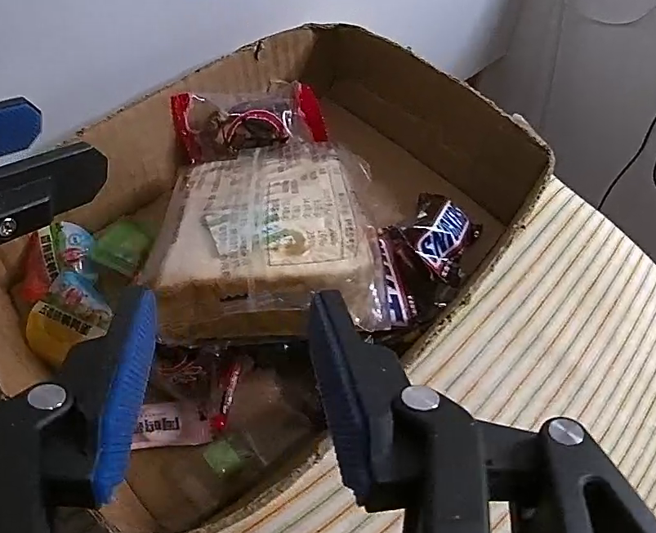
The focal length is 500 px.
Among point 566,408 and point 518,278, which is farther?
point 518,278

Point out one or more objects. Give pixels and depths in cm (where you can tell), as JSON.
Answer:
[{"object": "dark chocolate bar", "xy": [435, 238], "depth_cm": 22.5}, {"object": "shallow cardboard box", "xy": [493, 139], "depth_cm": 25.7}, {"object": "striped cloth", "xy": [591, 352], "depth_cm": 24.6}, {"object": "clear-wrapped sandwich", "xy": [264, 231]}, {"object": "red-ended packet", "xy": [247, 123], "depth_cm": 24.8}, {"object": "small green sweet", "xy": [229, 454], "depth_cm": 18.6}]

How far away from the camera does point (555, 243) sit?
28.2 centimetres

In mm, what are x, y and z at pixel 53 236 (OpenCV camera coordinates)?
(-129, -11, 213)

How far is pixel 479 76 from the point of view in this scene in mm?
650

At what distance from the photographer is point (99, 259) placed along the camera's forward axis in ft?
0.72

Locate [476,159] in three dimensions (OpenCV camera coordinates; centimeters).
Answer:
(8.6, -5.7, 27.3)

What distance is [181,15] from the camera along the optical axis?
235 mm

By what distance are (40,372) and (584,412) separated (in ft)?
0.85

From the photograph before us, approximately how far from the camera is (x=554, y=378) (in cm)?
23.7

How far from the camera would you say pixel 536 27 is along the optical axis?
545mm

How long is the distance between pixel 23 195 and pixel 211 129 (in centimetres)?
15.5

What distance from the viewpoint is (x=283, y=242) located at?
185 mm

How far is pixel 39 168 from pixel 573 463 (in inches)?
5.12

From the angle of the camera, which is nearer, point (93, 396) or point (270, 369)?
point (93, 396)

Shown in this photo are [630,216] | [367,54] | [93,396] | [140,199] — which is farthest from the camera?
[630,216]

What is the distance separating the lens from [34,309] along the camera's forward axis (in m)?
0.20

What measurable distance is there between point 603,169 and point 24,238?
0.64 m
